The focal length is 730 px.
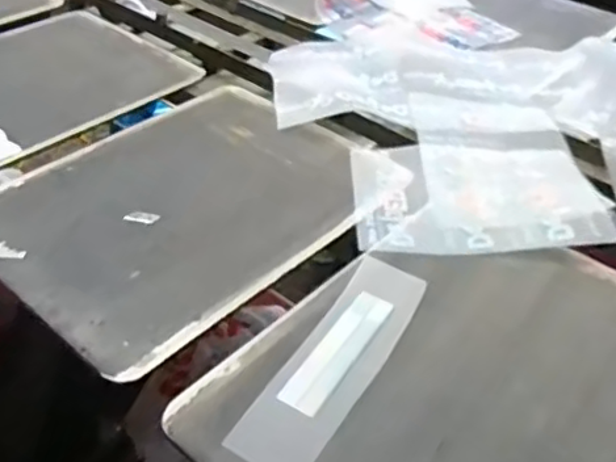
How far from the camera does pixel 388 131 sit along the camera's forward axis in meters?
1.207

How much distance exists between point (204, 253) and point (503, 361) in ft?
1.251

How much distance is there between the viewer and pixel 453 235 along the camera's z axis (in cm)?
102.1

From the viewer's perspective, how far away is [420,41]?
4.988 ft

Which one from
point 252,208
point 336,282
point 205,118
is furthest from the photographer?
point 205,118

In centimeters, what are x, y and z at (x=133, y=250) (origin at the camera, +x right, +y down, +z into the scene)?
(-23.1, 2.3, 95.4)

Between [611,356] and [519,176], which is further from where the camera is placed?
[519,176]

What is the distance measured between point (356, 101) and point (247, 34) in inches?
18.28

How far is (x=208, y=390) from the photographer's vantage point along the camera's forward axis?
2.583ft

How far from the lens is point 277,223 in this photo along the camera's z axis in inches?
39.42

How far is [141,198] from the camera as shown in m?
1.045

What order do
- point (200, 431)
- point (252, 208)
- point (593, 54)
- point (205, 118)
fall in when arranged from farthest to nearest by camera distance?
point (593, 54) → point (205, 118) → point (252, 208) → point (200, 431)

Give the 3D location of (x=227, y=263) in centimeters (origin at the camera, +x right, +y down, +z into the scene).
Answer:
(-10.2, 3.8, 91.8)

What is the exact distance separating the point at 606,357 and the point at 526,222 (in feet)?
0.765

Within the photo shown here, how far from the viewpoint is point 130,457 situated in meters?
1.603

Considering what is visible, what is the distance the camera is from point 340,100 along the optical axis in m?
1.245

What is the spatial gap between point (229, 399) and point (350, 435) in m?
0.130

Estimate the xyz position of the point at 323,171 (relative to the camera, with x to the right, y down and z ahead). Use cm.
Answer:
(2.2, -9.5, 112.4)

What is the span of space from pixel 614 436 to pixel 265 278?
41.7 cm

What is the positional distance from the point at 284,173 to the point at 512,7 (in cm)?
93.7

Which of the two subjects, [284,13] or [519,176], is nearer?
[519,176]

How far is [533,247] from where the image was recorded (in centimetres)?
99.7
